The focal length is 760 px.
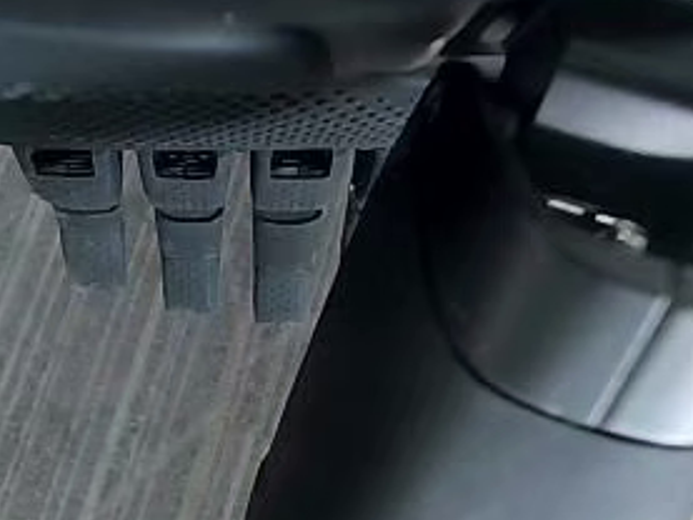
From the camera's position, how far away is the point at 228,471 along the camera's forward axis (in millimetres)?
769

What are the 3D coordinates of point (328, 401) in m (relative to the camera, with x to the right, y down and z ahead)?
(-0.002, 0.013, 0.068)

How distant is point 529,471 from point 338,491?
0.016 metres

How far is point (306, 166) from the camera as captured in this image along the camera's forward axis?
145 mm

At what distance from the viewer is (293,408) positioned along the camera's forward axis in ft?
0.240

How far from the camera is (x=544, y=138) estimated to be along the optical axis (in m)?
0.059

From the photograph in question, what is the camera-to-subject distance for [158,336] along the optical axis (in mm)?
721

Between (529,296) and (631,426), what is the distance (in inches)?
0.50

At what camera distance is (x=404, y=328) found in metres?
0.062

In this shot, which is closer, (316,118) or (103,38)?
(103,38)

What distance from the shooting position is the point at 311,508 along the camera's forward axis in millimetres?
69

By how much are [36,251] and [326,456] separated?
24.99 inches

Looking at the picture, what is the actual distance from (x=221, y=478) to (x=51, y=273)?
0.278m

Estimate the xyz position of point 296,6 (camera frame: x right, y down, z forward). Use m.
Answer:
(-0.004, -0.018, 0.054)

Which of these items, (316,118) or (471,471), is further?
(316,118)

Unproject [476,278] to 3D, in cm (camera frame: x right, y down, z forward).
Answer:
(1.0, 0.1, 5.8)

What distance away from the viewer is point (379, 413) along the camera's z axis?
63mm

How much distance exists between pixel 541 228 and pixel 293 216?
4.29 inches

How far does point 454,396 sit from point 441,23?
0.028m

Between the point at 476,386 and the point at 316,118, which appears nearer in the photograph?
the point at 476,386

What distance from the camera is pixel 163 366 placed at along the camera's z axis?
28.40 inches
